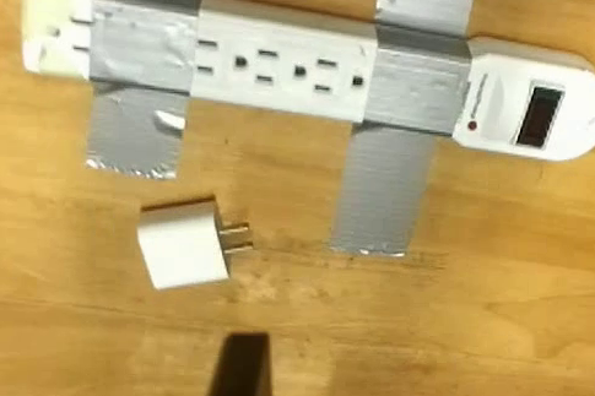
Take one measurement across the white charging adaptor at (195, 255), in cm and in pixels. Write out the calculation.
Real size ≈ 4.6 cm
Opposite edges: (188, 204), (200, 283)
Size in pixels = √((200 - 188)² + (283 - 204)²) = 80 px
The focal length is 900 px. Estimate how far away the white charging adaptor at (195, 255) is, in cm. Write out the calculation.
Distance = focal length × real size / size in pixels = 900 × 4.6 / 80 = 51.8 cm
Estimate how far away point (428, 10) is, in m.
0.452
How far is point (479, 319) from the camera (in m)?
0.569
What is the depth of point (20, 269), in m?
0.519
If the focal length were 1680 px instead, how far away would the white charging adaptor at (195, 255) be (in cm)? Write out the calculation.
Distance = focal length × real size / size in pixels = 1680 × 4.6 / 80 = 96.6 cm
